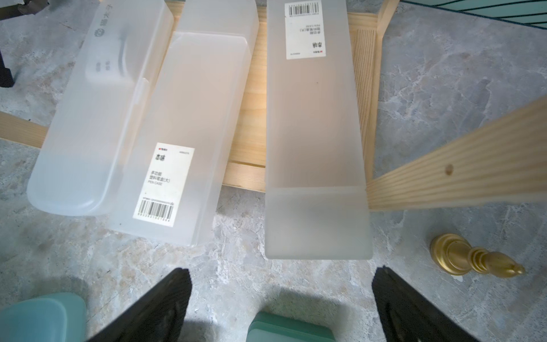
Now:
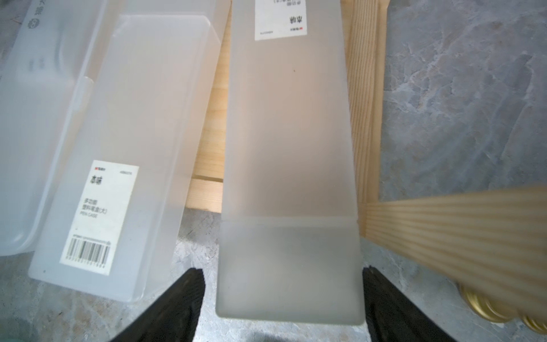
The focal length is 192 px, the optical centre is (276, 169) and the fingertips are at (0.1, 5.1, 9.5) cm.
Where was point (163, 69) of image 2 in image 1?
[210, 76]
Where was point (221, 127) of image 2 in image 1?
[250, 123]
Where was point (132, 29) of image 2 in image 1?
[185, 43]
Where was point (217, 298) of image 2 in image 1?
[266, 245]
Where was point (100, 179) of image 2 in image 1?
[163, 157]
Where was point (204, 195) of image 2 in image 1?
[237, 175]
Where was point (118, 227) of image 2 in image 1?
[179, 192]
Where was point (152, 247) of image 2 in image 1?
[203, 209]
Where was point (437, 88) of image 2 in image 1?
[419, 101]
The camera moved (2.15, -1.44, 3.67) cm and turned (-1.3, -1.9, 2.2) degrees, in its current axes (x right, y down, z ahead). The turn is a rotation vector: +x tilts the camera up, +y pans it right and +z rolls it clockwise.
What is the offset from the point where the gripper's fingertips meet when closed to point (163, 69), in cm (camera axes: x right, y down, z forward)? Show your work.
In image 1: (210, 76)
Lens distortion: small
Without the rotation = (210, 76) rotated by (1.3, 1.9, -2.2) degrees = (213, 74)
Shift in x = 213 - 163 = 50 px
Pixels from centre = 213 - 276 = -63 px
Depth = (focal length · move right - pixels from centre · move ahead) / shift = (192 · 2.15 - (-63) · 3.67) / 50 = (412.8 - (-231.21)) / 50 = 644.01 / 50 = 12.9 cm
Right of the camera ≈ -7.7 cm
Down from the camera ≈ -6.2 cm
From the fingertips = (right, down, depth) - fingertips = (-7.7, -6.2, 12.9) - (0.1, 5.1, 9.5) = (-7.8, -11.3, 3.4) cm
If I closed now, would that point be between the fingertips? no
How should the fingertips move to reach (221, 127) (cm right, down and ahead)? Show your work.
In image 1: (250, 123)
Lens distortion: small
Without the rotation = (250, 123) rotated by (1.3, 1.9, -2.2) degrees = (254, 119)
Shift in x = 254 - 221 = 33 px
Pixels from centre = 254 - 276 = -22 px
Depth = (focal length · move right - pixels from centre · move ahead) / shift = (192 · 2.15 - (-22) · 3.67) / 33 = (412.8 - (-80.74)) / 33 = 493.54 / 33 = 15.0 cm
Right of the camera ≈ -4.4 cm
Down from the camera ≈ -3.1 cm
From the fingertips = (right, down, depth) - fingertips = (-4.4, -3.1, 15.0) - (0.1, 5.1, 9.5) = (-4.5, -8.2, 5.5) cm
If I closed now, would that point be between the fingertips? no
